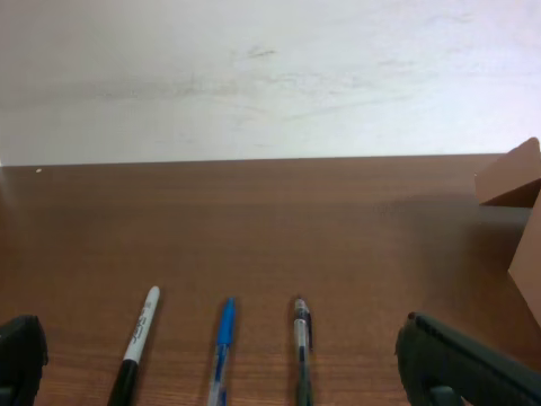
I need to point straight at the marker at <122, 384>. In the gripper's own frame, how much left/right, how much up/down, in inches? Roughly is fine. 3in left, 6in down
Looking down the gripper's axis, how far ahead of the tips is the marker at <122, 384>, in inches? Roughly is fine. 4in
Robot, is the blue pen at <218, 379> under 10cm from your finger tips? No
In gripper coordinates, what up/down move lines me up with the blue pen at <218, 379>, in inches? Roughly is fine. 6in down
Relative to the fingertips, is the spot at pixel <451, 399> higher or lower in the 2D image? Lower
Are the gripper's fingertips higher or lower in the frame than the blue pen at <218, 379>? Higher
